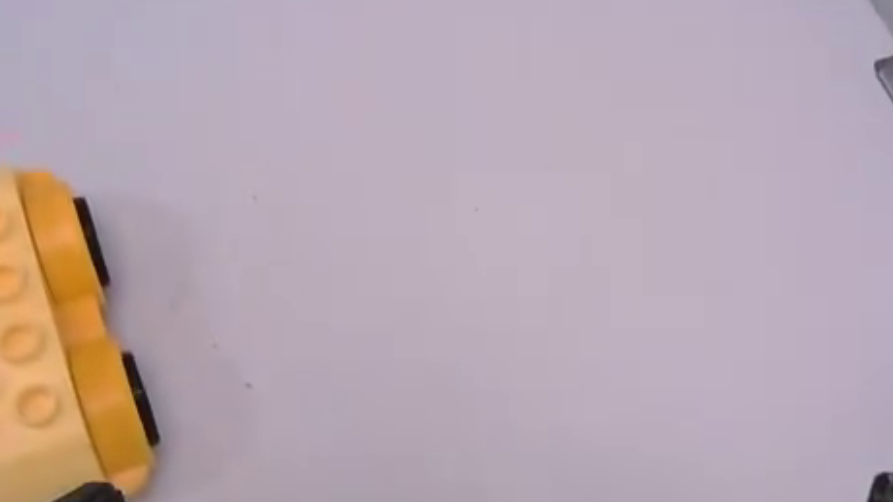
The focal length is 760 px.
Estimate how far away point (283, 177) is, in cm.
25.7
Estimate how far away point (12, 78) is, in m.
0.240
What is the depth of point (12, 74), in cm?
24.0
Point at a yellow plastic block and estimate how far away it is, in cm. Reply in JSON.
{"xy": [2, 433], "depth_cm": 16.9}
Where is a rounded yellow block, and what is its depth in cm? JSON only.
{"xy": [119, 437], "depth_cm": 18.4}
